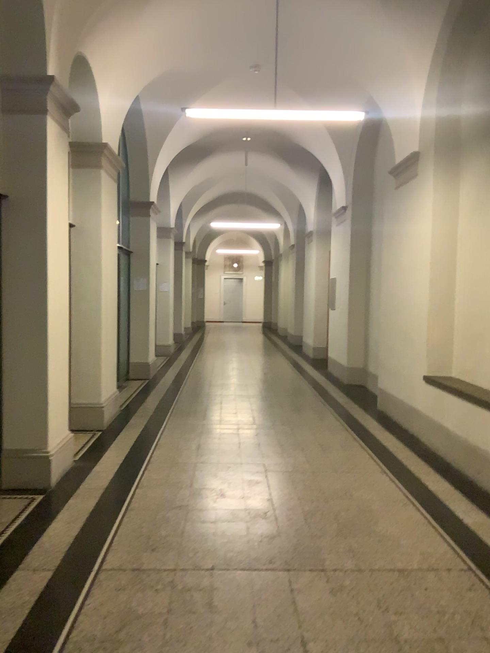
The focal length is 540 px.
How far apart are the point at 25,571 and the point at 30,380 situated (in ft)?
5.37

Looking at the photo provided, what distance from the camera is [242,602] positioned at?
259 cm

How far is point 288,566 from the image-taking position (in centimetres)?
293

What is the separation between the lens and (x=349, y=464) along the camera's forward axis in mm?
4621

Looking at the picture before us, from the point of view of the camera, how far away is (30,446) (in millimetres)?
4152

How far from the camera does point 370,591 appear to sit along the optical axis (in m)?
2.70

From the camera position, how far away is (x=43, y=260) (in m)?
4.09

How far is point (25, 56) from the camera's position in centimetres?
395

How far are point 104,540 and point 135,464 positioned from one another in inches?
53.8

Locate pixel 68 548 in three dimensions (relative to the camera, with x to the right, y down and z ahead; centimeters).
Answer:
(-99, 130, 307)

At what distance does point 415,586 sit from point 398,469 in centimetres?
180

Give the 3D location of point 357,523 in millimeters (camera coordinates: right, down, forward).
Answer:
(729, 1310, 3488)

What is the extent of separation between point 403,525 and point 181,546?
1.42 metres

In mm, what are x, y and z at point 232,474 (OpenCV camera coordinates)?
(-93, 1235, 4316)

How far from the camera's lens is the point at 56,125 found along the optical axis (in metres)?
4.12

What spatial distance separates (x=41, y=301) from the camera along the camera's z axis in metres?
4.10

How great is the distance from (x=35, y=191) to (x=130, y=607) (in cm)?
294
